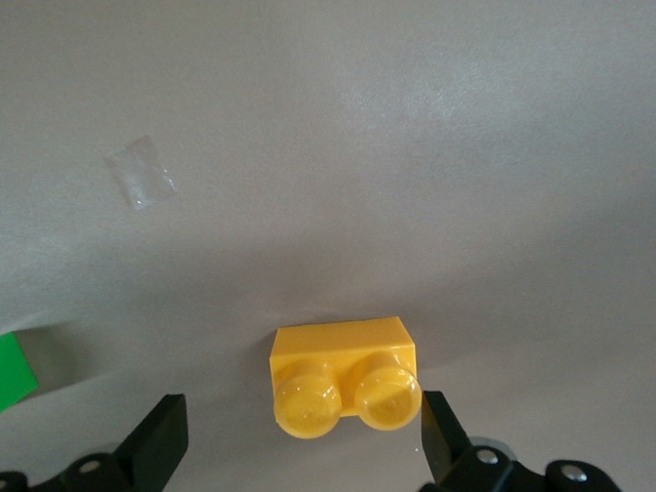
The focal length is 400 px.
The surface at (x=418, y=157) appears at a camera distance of nineteen centimetres.
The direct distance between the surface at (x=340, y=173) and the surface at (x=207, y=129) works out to seven centimetres.
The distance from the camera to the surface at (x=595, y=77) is nineteen centimetres.
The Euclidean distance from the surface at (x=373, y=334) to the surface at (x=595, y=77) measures seventeen centimetres.
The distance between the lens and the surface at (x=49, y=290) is nineteen centimetres.
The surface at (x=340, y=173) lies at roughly nineteen centimetres from the camera.
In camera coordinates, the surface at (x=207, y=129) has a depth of nineteen centimetres.
